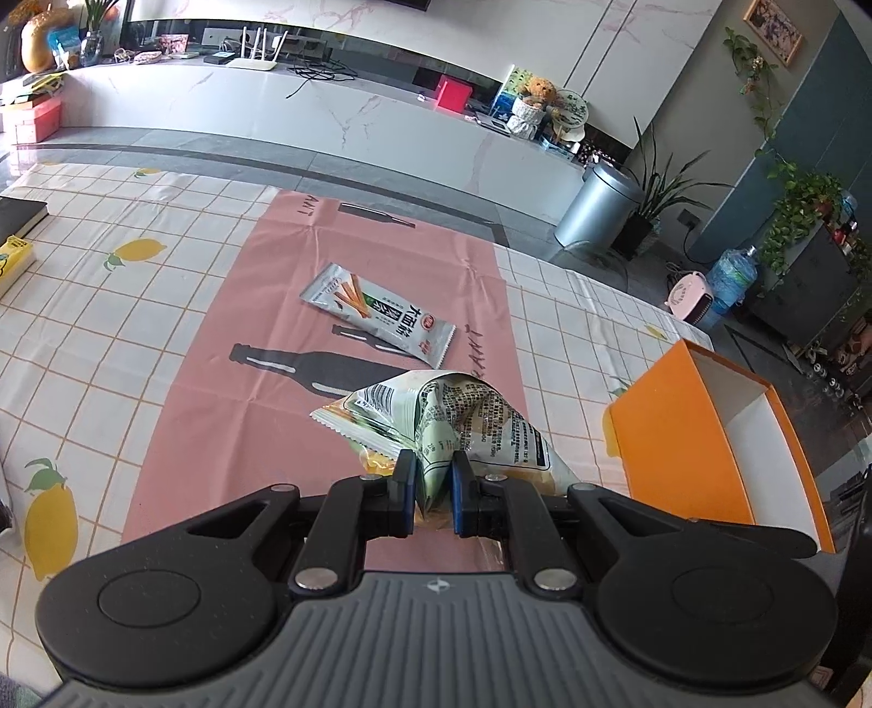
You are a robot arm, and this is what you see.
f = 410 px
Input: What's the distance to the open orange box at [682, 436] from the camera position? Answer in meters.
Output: Looks like 0.302 meters.
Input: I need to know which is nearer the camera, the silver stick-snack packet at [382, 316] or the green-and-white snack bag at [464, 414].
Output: That's the green-and-white snack bag.
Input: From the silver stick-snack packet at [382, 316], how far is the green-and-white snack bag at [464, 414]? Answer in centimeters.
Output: It's about 22.3 centimeters.
